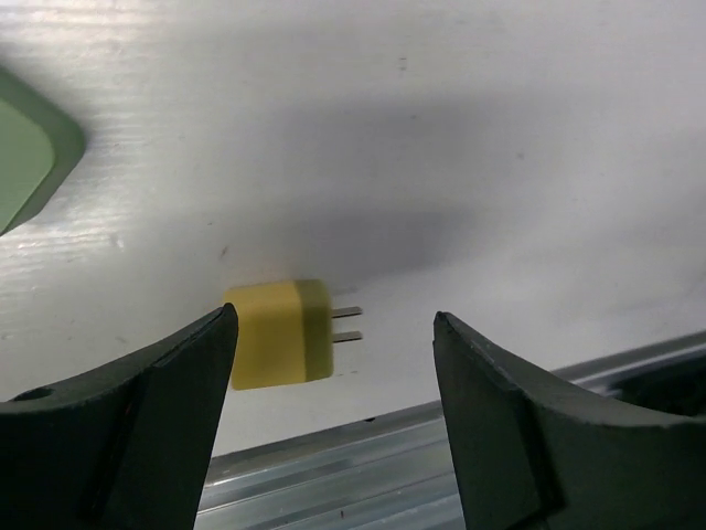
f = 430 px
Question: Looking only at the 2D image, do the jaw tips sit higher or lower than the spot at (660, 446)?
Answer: higher

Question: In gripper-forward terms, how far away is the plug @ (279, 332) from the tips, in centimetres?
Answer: about 1.0 cm

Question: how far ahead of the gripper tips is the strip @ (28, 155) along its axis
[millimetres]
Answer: about 24 mm

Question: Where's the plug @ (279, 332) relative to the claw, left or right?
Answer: left

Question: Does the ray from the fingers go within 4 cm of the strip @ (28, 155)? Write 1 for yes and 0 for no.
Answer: 0

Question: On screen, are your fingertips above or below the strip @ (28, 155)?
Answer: below

